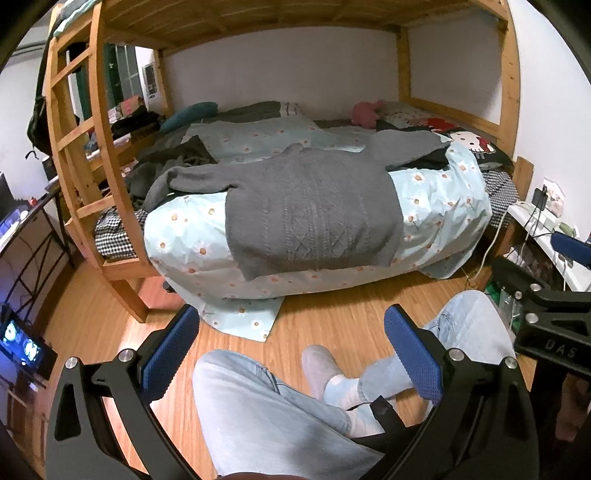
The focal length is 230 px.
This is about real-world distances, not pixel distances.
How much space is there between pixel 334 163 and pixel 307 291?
476 mm

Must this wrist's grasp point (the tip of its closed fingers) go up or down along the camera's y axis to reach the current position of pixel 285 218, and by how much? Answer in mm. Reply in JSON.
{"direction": "up", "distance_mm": 117}

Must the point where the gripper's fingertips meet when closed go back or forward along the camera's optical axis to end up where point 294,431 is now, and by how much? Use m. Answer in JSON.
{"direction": "forward", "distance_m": 0.116}

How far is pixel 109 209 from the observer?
0.722 meters

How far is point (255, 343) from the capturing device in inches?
32.32

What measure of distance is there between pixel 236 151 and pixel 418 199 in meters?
0.828

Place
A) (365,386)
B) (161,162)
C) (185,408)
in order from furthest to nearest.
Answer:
(161,162) > (185,408) > (365,386)

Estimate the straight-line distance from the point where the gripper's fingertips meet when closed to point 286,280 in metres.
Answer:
0.628

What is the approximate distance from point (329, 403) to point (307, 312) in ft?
1.338

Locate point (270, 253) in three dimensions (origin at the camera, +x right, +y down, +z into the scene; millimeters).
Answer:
(-60, 18, 646)

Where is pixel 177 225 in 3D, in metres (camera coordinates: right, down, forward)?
(-0.360, -0.068, 0.652)

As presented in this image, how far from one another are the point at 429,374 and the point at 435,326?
1.535ft

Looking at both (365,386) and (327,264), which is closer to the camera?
(365,386)

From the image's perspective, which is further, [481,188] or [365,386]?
[481,188]

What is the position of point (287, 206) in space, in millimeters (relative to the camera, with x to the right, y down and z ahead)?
(-11, -120, 662)

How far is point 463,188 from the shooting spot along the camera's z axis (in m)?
0.635

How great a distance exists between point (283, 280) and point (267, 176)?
1.168ft

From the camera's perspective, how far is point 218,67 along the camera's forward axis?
125.4 centimetres

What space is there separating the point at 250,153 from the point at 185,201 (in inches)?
17.95

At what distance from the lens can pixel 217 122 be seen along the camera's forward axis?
1189 mm

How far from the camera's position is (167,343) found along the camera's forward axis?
82 millimetres

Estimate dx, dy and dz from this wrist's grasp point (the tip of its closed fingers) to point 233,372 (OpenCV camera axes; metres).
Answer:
(-0.102, 0.186, 0.216)

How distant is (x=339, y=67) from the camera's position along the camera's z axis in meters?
1.307

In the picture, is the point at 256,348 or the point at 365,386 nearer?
the point at 365,386

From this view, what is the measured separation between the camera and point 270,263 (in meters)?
0.669

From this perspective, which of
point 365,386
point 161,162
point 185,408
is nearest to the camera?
point 365,386

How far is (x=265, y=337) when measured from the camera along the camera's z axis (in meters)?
0.838
